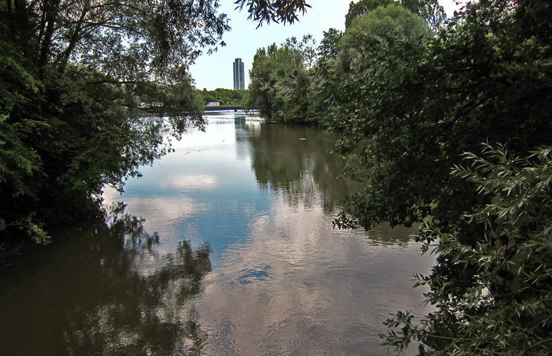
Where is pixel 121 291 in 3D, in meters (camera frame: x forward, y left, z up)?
(7.85, 3.28, -2.40)

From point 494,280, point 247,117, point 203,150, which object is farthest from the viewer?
point 247,117

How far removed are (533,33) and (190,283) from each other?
7345 mm

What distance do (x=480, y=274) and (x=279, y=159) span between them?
17937mm

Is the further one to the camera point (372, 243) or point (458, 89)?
point (372, 243)

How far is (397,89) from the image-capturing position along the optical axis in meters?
5.35

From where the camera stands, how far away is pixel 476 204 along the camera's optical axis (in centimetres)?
471

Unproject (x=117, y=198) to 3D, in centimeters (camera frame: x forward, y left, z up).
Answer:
(1466, 627, -81)

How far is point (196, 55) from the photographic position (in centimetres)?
956

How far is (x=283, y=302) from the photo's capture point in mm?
7168

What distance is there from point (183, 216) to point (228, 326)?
6402 millimetres

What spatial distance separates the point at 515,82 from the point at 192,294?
262 inches

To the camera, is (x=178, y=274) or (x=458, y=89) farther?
(x=178, y=274)

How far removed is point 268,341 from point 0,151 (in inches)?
259

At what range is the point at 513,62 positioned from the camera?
17.1ft

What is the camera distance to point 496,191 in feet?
10.00

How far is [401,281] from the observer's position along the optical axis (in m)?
7.80

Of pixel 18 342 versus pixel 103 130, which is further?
pixel 103 130

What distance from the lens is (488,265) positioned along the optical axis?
9.71 ft

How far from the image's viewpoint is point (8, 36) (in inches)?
359

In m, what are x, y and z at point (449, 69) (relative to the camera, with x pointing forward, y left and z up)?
(5.09, -2.39, 1.49)

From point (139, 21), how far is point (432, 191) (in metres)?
10.3

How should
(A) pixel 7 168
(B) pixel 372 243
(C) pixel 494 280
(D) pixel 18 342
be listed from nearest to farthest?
1. (C) pixel 494 280
2. (D) pixel 18 342
3. (A) pixel 7 168
4. (B) pixel 372 243
